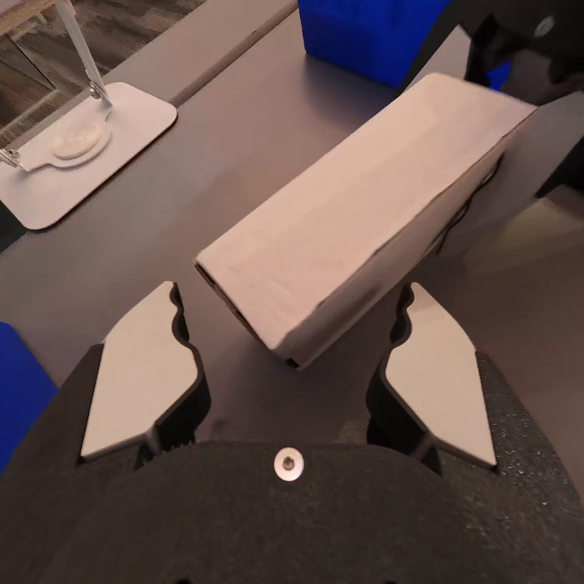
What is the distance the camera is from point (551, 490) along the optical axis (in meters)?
0.050

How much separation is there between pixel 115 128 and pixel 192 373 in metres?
0.396

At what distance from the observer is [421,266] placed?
0.198 metres

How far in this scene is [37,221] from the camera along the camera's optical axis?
272 millimetres

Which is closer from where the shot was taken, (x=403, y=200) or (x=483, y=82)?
(x=403, y=200)

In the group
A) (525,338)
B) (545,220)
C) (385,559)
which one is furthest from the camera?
(545,220)

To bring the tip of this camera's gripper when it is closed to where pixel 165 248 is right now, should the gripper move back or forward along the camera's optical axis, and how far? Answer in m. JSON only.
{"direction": "forward", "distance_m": 0.097}

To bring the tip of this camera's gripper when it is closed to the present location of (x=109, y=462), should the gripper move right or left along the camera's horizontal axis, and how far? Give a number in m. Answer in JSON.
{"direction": "left", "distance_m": 0.038}

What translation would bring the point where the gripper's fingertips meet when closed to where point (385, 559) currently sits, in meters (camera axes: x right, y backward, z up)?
(0.016, 0.105, -0.050)

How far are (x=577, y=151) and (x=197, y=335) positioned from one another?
246 millimetres

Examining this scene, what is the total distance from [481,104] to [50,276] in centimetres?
36.1

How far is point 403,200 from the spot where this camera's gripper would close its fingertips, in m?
0.071

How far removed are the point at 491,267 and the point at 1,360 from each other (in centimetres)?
37.3

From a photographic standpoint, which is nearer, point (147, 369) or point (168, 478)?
point (168, 478)

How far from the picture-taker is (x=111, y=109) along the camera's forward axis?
1.083ft

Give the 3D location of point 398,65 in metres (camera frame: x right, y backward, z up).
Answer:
(0.111, -0.255, 0.236)

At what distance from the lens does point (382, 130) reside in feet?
0.365

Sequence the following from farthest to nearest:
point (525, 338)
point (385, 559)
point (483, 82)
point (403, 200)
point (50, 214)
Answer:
point (50, 214) > point (525, 338) > point (483, 82) > point (403, 200) > point (385, 559)

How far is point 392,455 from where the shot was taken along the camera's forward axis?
51 millimetres

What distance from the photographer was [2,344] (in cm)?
19.5

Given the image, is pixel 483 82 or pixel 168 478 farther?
pixel 483 82

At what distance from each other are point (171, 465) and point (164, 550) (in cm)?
1.2

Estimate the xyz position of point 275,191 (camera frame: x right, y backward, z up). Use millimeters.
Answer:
(-17, -249, 102)

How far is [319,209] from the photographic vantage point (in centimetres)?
9.9

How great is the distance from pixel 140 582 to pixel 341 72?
42.3 centimetres

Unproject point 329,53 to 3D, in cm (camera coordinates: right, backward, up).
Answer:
(4.6, -30.2, 29.5)

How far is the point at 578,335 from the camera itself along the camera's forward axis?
0.165m
